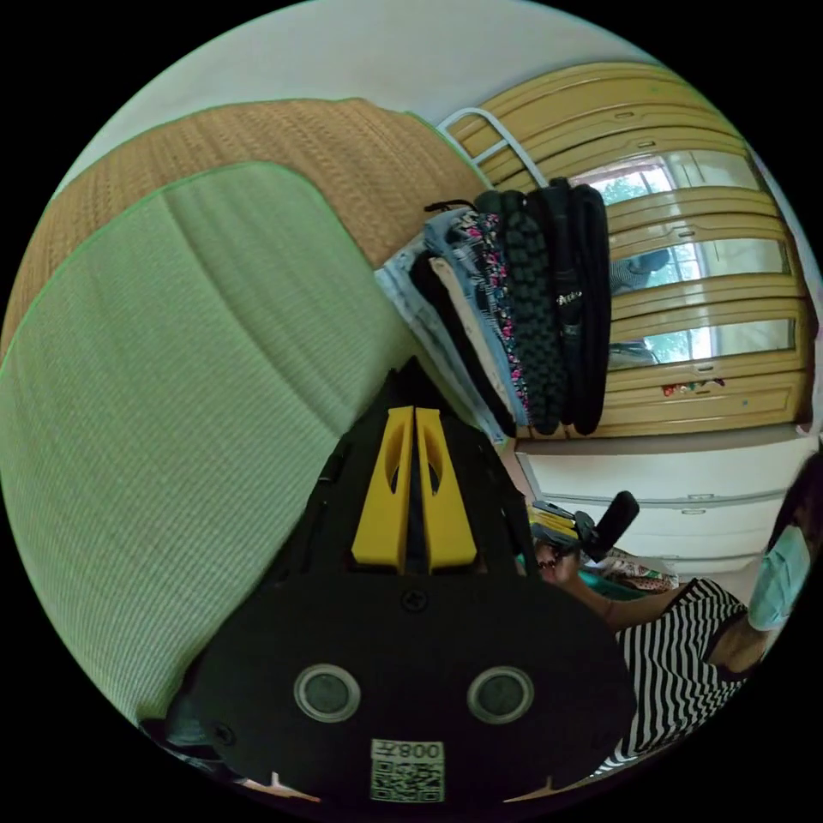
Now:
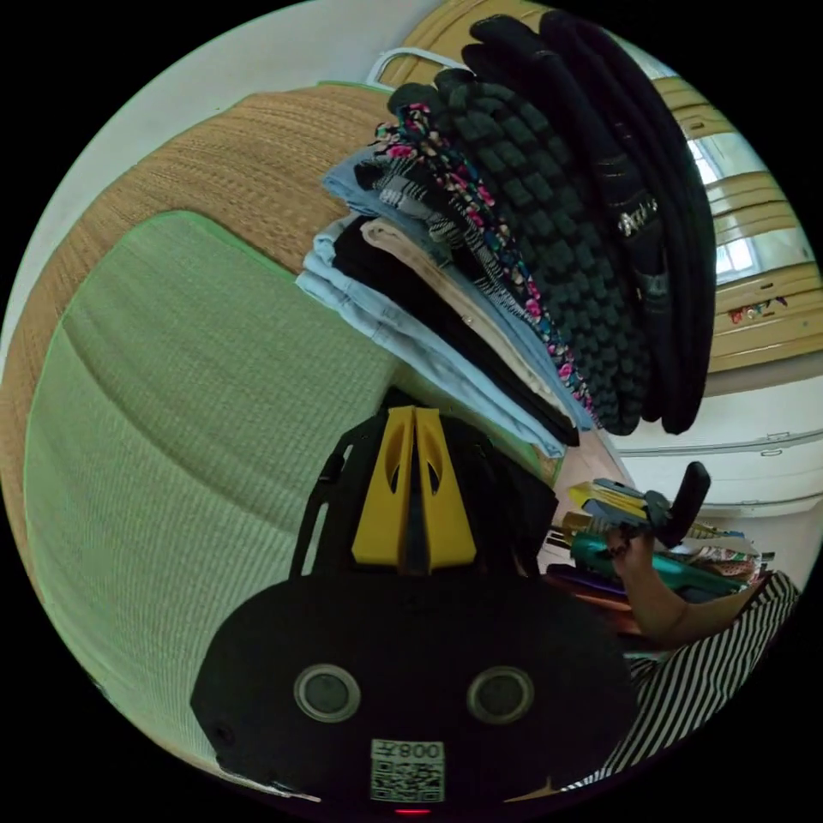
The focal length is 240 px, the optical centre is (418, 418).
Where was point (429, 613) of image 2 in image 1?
on the gripper
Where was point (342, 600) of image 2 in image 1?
on the gripper
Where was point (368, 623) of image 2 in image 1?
on the gripper
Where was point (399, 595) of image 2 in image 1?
on the gripper
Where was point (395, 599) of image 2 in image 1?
on the gripper
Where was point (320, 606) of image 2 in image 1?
on the gripper
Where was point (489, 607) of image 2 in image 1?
on the gripper
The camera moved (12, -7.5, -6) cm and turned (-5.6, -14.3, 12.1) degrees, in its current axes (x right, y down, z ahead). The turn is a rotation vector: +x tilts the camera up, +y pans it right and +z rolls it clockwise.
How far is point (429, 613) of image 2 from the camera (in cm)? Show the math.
In image 1: it moves with the camera, so can't triangulate
Estimated depth ≈ 4.4 cm
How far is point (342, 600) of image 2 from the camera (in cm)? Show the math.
In image 1: it moves with the camera, so can't triangulate
Estimated depth ≈ 4.6 cm
